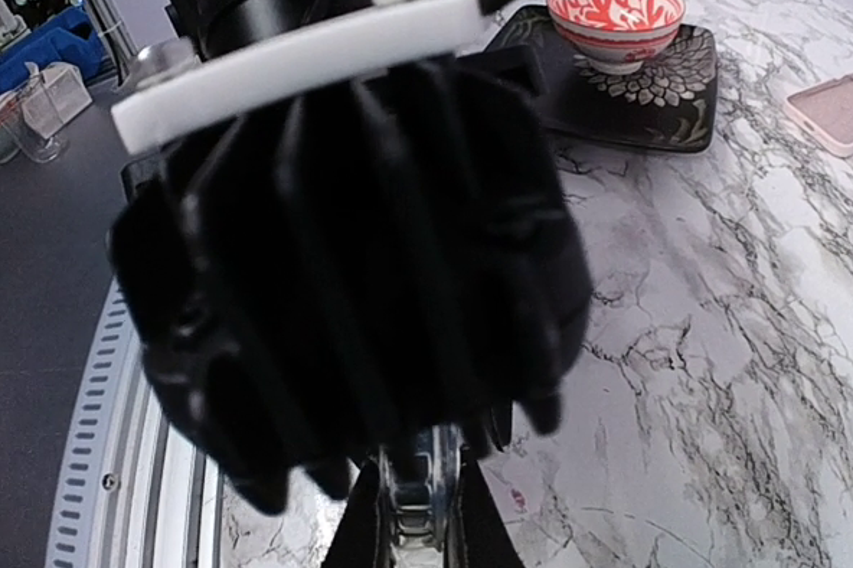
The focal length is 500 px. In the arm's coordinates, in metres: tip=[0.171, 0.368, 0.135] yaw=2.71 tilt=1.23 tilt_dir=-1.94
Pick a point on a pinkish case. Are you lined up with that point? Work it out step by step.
Pinkish case: at (824, 105)
Going straight down, the gripper lands at: (466, 548)
Error right in the image ≈ 0.335 m
Error up in the image ≈ 0.260 m
Image right, in the arm's axes = (cos(yaw), sin(yaw)) = (cos(2.71), sin(2.71)) = (-0.908, 0.418)
Image up, in the arm's axes = (-sin(yaw), cos(yaw)) = (-0.418, -0.908)
Move = error right · image right + error up · image up = 0.335 · (-0.908, 0.418) + 0.260 · (-0.418, -0.908) = (-0.413, -0.096) m
Goal = tip + move = (0.171, 0.368) + (-0.413, -0.096) = (-0.242, 0.272) m
Distance to move = √((-0.413)² + (-0.096)²) = 0.424 m
Lined up (within 0.02 m)? 0.424 ≥ 0.02, so no
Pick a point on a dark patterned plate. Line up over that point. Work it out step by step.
Dark patterned plate: at (659, 107)
Going straight down, the gripper lands at: (466, 548)
Error right in the image ≈ 0.170 m
Error up in the image ≈ 0.270 m
Image right, in the arm's axes = (cos(yaw), sin(yaw)) = (cos(2.71), sin(2.71)) = (-0.908, 0.418)
Image up, in the arm's axes = (-sin(yaw), cos(yaw)) = (-0.418, -0.908)
Move = error right · image right + error up · image up = 0.170 · (-0.908, 0.418) + 0.270 · (-0.418, -0.908) = (-0.267, -0.174) m
Goal = tip + move = (0.171, 0.368) + (-0.267, -0.174) = (-0.096, 0.194) m
Distance to move = √((-0.267)² + (-0.174)²) = 0.319 m
Lined up to begin with (within 0.02 m)? 0.319 ≥ 0.02, so no
